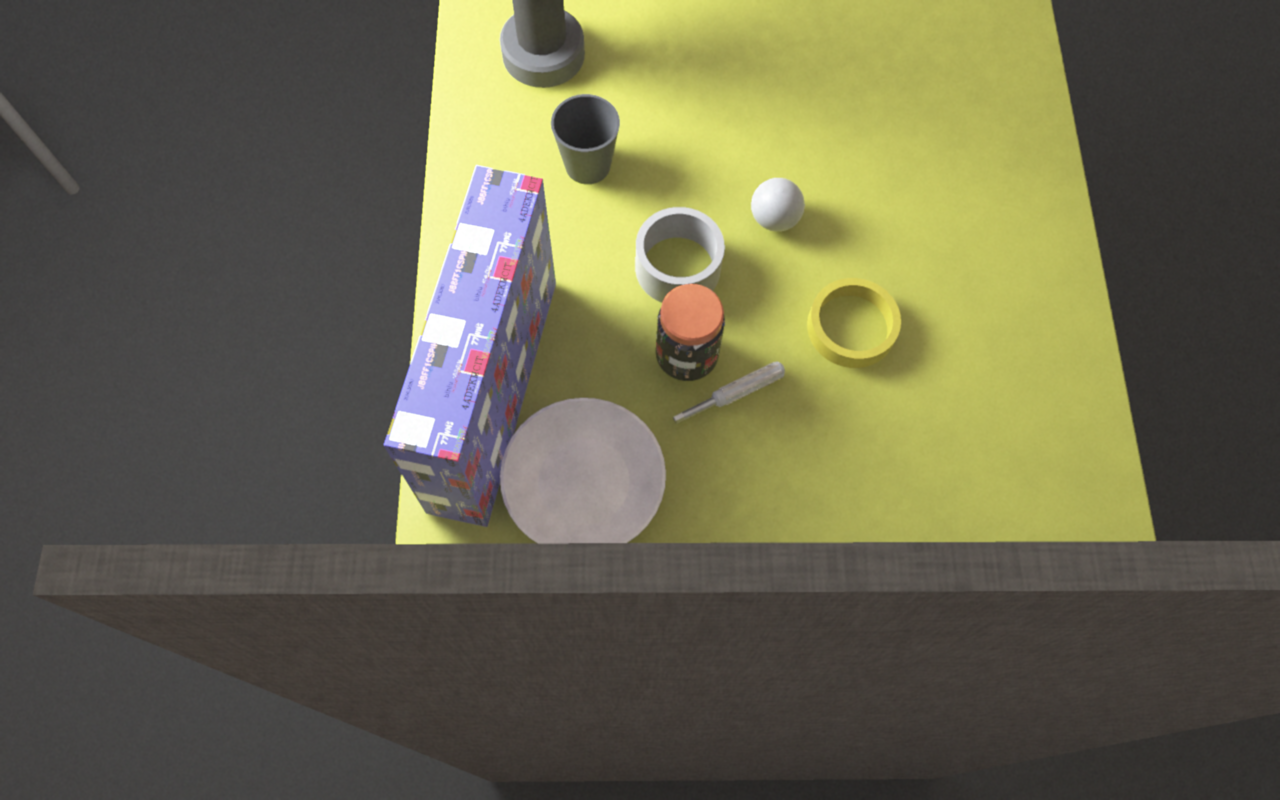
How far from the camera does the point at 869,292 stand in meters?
1.120

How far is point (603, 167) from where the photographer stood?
1159 millimetres

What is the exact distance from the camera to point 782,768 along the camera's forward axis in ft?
5.003

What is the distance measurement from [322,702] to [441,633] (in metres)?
0.300

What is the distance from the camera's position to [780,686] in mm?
688

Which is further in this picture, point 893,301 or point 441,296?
point 893,301

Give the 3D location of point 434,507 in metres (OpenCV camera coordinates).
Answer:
(-0.194, 0.102, 1.009)

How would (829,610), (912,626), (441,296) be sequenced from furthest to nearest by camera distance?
(441,296) > (912,626) > (829,610)

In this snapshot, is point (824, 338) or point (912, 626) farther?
point (824, 338)

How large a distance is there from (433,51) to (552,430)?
1.629 meters

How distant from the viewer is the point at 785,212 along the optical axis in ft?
3.674

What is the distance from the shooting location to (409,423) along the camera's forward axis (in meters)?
0.866

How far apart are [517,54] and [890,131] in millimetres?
433

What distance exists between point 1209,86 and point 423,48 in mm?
1776

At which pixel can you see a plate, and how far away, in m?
(582, 474), 1.053 m

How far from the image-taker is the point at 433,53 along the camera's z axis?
241.6cm

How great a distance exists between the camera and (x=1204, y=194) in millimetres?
2298

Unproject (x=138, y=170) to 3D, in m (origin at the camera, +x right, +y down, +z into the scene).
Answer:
(-1.074, -0.492, 2.288)

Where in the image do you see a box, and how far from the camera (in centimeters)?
[476, 349], 89.1 centimeters
